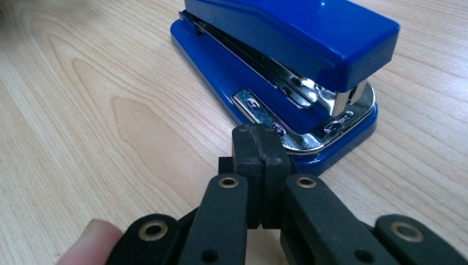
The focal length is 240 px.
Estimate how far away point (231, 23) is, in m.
0.101
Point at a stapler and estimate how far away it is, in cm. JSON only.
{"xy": [285, 56], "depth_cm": 7.9}
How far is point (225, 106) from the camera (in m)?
0.125
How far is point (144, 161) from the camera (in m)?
0.120
